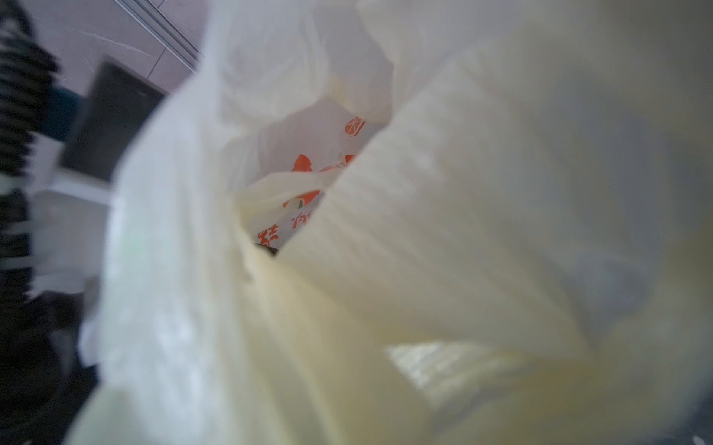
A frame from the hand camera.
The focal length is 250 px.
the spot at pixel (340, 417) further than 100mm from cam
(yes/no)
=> No.
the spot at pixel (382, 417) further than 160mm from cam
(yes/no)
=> No.
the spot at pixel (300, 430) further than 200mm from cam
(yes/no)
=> No.
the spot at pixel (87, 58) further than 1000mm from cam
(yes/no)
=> No.
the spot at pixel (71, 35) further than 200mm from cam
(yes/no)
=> Yes.
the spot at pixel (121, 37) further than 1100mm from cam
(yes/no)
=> No.
